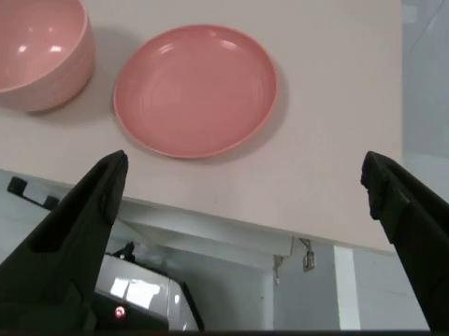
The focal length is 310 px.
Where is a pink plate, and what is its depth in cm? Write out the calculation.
Position in the image: (195, 94)
Edges: (114, 91), (276, 91)
Apparent size = 276 − 114 = 162 px
Physical size ≈ 16.9 cm
Distance = focal length × physical size ÷ apparent size = 310 × 16.9 ÷ 162 = 32.3 cm
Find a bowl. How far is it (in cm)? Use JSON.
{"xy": [16, 52], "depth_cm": 34.5}
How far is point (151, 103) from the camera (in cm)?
33.4
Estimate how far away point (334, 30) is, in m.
0.35
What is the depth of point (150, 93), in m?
0.34
